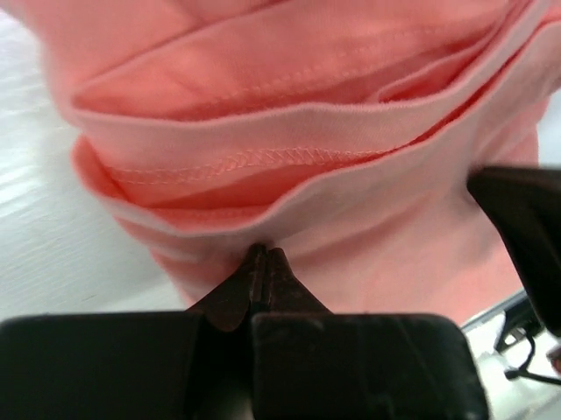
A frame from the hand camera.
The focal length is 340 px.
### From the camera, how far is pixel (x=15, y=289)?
118 mm.

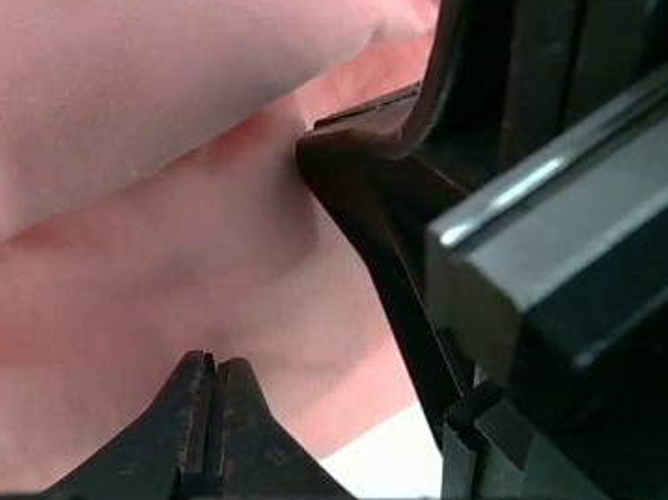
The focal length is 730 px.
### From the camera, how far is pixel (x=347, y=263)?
183 mm.

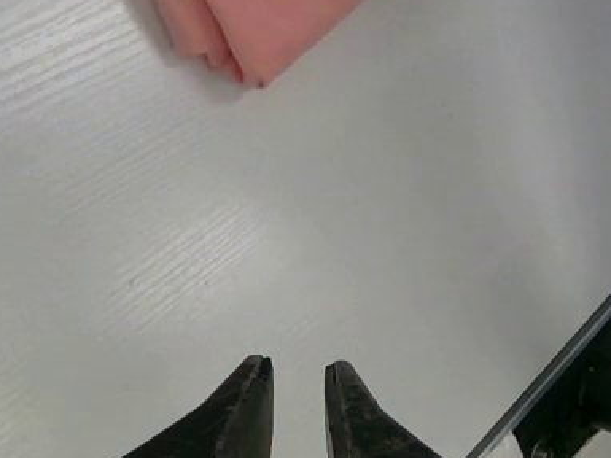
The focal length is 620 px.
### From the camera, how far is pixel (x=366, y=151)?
393 mm.

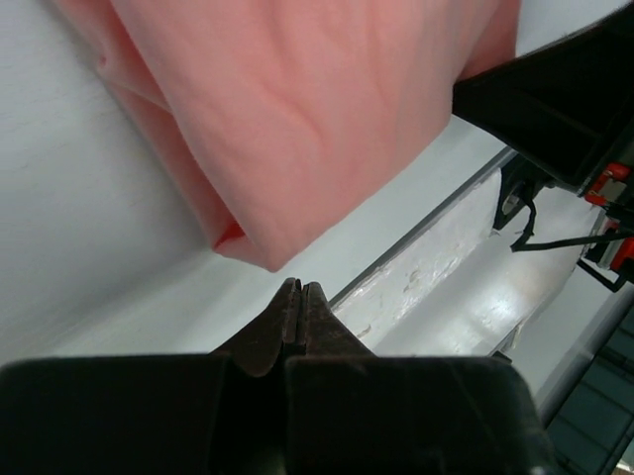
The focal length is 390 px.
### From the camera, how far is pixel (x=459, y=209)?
301 mm.

